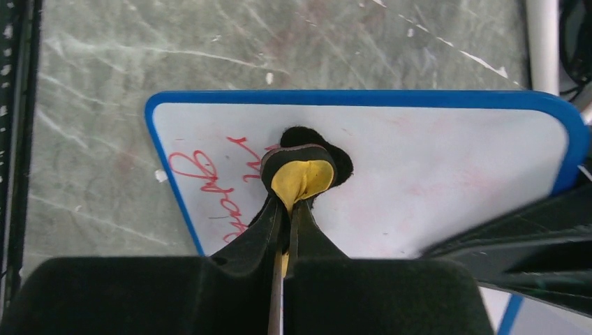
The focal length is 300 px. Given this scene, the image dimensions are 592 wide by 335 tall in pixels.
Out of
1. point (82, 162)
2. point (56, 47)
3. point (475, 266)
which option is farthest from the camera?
point (82, 162)

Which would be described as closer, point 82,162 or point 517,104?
point 517,104

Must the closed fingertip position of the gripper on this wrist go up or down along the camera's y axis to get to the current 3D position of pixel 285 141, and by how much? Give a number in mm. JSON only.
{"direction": "up", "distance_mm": 31}

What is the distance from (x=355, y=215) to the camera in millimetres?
162

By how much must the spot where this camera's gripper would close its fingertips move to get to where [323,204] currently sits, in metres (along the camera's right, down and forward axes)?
(0.018, 0.002, 0.016)

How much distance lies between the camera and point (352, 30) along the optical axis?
0.247 m

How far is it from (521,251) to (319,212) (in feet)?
0.309

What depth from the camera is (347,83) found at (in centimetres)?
26.3

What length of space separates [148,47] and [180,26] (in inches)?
0.93

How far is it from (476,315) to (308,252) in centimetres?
5.3

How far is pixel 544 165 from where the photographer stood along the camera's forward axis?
0.115 metres

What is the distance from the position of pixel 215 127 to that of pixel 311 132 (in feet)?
0.182

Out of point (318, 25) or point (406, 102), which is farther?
point (318, 25)

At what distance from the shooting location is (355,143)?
13.4 cm

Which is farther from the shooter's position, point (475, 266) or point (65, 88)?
point (65, 88)

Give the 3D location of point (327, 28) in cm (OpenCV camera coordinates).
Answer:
(2.0, -10.7, 23.6)

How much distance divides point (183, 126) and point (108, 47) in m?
0.068

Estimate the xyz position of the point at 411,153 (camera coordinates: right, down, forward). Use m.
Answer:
(0.046, -0.005, 0.127)

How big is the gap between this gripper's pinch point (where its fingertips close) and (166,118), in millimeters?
86

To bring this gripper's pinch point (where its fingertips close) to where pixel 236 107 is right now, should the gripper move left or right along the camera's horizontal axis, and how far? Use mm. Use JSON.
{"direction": "left", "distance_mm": 26}

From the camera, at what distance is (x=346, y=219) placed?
16.6cm

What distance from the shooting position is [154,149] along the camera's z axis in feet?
0.685

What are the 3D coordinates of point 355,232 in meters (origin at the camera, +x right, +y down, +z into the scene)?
(0.030, 0.037, 0.169)

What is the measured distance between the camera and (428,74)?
0.998 feet

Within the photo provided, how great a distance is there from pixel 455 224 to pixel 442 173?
0.032m

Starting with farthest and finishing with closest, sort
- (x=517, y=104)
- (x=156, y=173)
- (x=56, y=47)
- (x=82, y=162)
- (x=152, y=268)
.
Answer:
(x=156, y=173), (x=82, y=162), (x=56, y=47), (x=517, y=104), (x=152, y=268)

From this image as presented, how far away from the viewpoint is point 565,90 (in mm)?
406
